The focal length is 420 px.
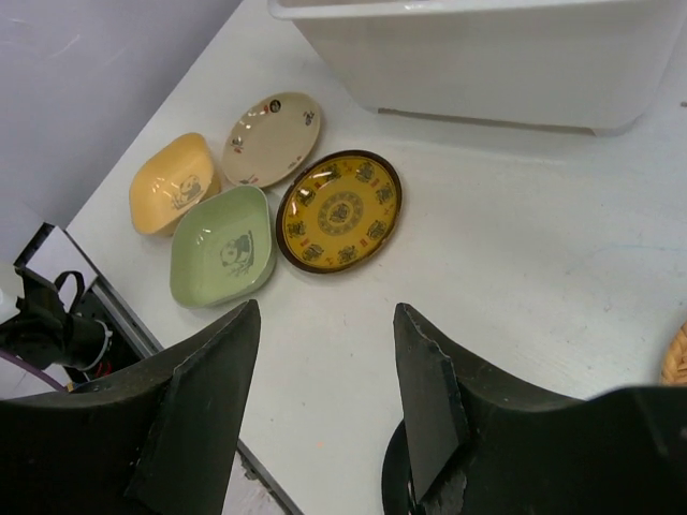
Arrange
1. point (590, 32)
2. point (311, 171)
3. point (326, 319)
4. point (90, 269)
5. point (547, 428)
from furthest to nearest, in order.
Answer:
point (90, 269) > point (311, 171) > point (326, 319) > point (590, 32) > point (547, 428)

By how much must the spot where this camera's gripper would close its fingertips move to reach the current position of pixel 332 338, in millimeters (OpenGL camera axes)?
(-5, -57, -269)

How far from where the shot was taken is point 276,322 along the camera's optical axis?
45.5cm

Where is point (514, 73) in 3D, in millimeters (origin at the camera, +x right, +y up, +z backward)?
(136, 152, -333)

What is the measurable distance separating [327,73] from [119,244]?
1.304ft

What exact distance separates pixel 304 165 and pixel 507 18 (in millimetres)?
296

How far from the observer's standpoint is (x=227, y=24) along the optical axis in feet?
2.454

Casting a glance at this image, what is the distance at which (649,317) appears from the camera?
0.310 metres

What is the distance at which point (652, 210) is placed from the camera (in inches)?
13.25

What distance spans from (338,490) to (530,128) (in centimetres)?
38.3

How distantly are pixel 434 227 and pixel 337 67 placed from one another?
0.636 ft

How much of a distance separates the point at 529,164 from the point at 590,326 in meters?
0.162

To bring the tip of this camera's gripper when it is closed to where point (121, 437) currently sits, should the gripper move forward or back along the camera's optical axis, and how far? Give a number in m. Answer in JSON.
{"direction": "back", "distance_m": 0.091}

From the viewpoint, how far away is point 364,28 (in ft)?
1.143

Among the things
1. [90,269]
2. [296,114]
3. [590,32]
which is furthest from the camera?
[90,269]

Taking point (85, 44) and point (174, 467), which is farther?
point (85, 44)

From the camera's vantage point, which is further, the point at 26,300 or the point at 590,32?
the point at 26,300

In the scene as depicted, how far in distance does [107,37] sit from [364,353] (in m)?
0.664

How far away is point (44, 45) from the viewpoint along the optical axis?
2.046 ft

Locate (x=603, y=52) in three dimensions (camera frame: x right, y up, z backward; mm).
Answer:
(174, 142, -278)

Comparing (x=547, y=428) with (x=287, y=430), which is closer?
(x=547, y=428)

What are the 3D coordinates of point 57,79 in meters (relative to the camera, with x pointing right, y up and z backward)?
(-0.450, 0.289, -0.652)

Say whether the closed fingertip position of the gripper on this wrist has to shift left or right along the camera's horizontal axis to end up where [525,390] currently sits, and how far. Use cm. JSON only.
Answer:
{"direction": "right", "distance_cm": 3.8}

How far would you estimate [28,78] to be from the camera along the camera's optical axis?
0.628 metres

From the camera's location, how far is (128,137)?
763mm

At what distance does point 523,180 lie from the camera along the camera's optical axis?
39.4 cm

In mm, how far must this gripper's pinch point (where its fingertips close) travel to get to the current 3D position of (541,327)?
255
